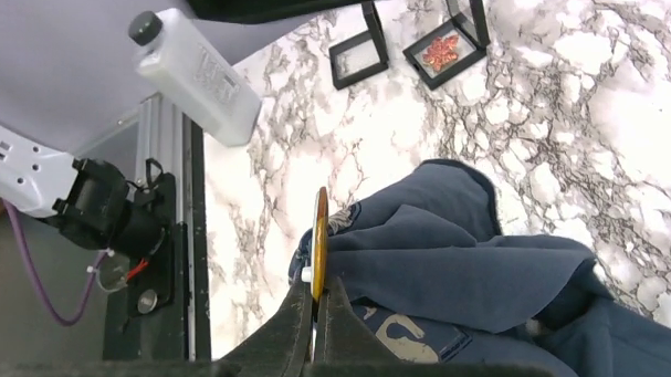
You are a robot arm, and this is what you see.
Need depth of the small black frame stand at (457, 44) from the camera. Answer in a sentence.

From the lens, the small black frame stand at (457, 44) is about 47.4 cm away.

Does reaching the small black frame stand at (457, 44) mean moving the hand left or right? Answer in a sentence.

Compared with the jaws, the small black frame stand at (457, 44) is off to the right.

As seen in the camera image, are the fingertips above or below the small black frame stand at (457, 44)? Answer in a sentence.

In the camera image, the fingertips are below the small black frame stand at (457, 44).

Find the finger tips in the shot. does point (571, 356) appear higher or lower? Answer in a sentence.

Point (571, 356) is lower in the shot.

